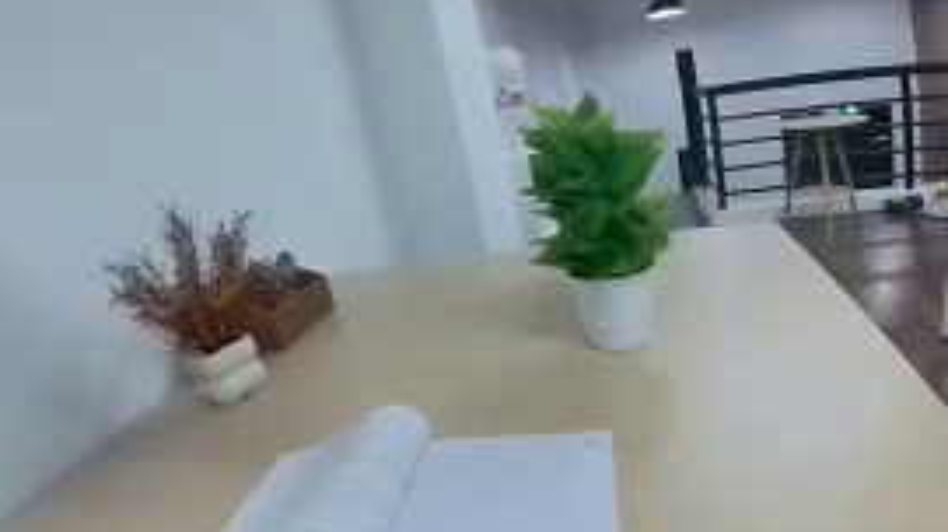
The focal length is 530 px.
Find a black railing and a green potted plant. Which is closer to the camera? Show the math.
Black railing: pixel (914, 110), depth ≈ 272.7 cm
Green potted plant: pixel (589, 166), depth ≈ 51.3 cm
Depths: 51.3 < 272.7
Answer: green potted plant
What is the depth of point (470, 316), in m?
0.821
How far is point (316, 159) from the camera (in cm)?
131.6
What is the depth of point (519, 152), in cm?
229.9
